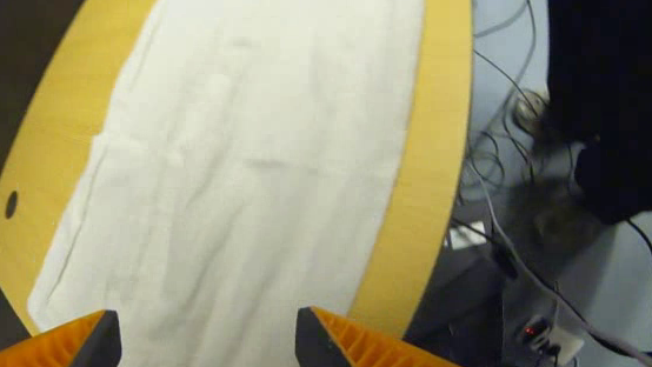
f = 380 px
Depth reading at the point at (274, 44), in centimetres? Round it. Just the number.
29

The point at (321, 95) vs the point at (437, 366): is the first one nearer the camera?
No

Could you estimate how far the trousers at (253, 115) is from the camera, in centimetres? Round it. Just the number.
28

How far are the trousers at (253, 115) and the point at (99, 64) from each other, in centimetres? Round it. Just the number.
39

